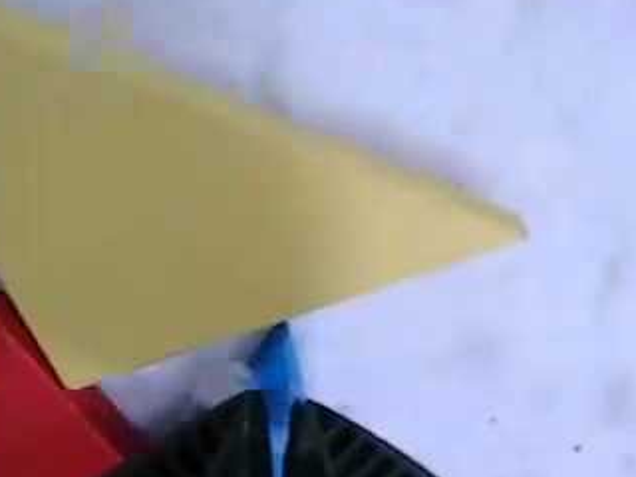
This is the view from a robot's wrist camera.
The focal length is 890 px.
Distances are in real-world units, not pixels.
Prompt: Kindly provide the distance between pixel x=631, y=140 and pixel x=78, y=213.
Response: 0.075 meters

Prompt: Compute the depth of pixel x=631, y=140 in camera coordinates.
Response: 0.123 meters

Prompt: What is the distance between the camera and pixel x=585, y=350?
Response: 0.135 meters

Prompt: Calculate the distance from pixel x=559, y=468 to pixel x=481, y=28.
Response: 0.071 meters

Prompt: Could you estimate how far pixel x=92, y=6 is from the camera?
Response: 0.118 meters

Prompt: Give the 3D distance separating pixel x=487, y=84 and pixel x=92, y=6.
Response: 0.053 meters

